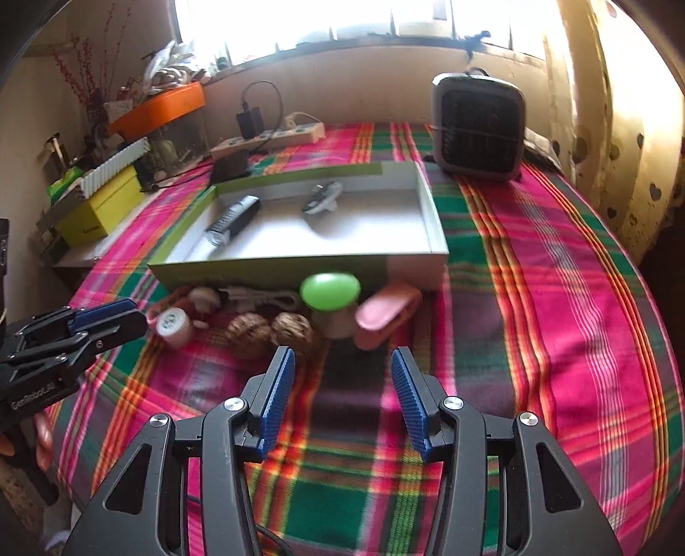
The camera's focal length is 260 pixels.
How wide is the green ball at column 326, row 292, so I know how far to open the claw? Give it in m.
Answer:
Something like 0.035 meters.
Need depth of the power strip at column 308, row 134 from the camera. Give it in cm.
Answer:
I'd say 43.5 centimeters.
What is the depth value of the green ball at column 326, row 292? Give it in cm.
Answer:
Roughly 15.1 centimeters.
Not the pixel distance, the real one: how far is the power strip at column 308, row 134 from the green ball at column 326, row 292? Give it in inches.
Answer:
I'd say 16.2 inches.
